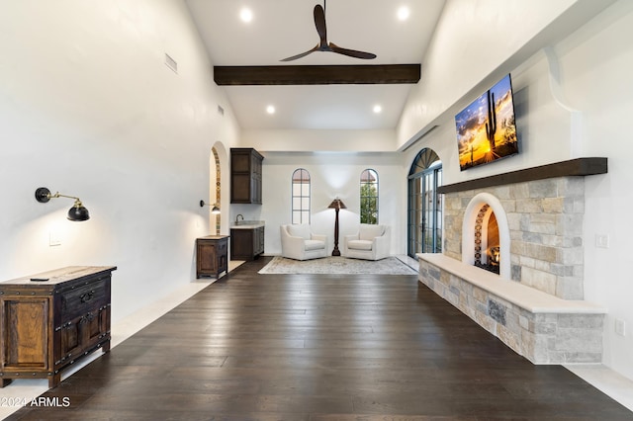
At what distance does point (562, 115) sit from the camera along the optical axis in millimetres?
2807

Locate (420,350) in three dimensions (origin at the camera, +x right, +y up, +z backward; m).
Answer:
(0.97, -1.30, -2.83)

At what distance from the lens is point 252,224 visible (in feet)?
28.8

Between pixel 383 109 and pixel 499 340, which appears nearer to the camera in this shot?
pixel 499 340

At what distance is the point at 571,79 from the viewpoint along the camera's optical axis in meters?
2.81

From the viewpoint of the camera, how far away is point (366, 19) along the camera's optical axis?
542 cm

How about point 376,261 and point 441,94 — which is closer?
point 441,94

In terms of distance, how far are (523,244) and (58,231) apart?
15.3ft

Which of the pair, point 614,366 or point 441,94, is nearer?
point 614,366

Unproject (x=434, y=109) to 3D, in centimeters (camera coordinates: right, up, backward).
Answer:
(213, 182, -546)

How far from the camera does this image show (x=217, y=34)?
19.0 feet

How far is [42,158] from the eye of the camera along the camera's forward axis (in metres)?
2.60

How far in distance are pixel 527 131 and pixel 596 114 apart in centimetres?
75

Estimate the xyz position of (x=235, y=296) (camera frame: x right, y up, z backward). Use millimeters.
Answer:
(-1213, -1302, -4570)

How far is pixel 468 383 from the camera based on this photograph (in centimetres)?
229

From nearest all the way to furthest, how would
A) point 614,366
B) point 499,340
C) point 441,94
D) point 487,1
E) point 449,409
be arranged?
point 449,409, point 614,366, point 499,340, point 487,1, point 441,94

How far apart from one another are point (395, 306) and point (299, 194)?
5.83 meters

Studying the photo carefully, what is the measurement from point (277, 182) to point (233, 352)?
6896 mm

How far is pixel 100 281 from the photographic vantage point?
105 inches

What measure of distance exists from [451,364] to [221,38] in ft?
21.1

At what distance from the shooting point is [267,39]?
5.88 meters

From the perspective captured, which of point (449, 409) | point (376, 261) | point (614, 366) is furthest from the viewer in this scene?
point (376, 261)

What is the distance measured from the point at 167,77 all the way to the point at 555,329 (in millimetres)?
5610
